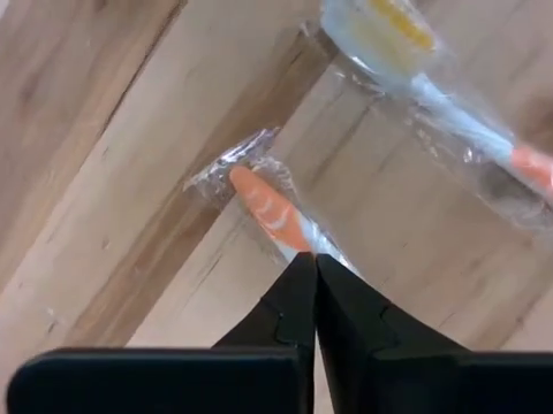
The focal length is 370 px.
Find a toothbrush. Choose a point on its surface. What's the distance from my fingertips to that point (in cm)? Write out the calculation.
Where the fingertips would meet: at (311, 275), depth ≈ 11.0 cm
Toothbrush: at (290, 229), depth ≈ 12.0 cm
Ahead = object depth - fingertip depth = 12.0 - 11.0 = 1.0 cm
Right of the fingertips ≈ -0.6 cm
Down from the fingertips ≈ -1.3 cm
Distance = √(ahead² + right² + down²) = √(1.0² + (-0.6)² + (-1.3)²) = 1.7 cm
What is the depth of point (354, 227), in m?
0.124
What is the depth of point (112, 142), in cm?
12.0
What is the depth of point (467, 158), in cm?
11.8
